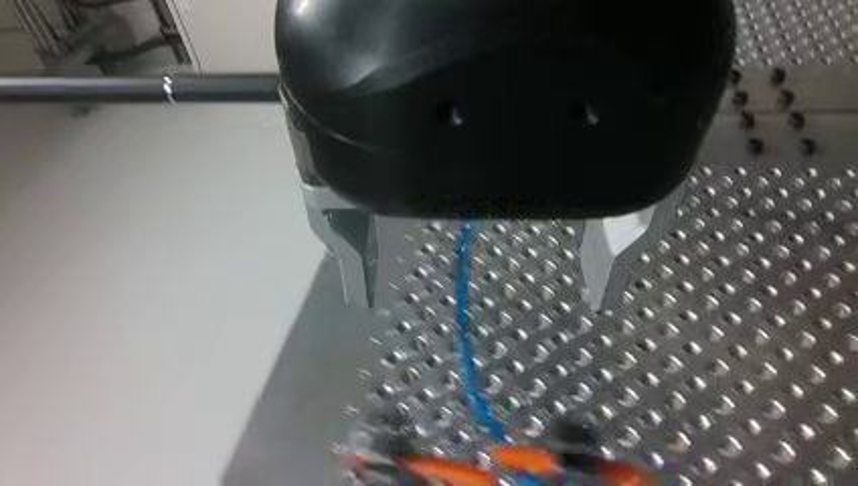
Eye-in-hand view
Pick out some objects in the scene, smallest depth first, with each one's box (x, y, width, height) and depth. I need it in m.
black screw: [550, 417, 49, 31], 0.262 m
blue cable: [453, 221, 53, 220], 0.357 m
black screw: [747, 138, 18, 18], 0.390 m
metal rod: [0, 73, 281, 30], 0.617 m

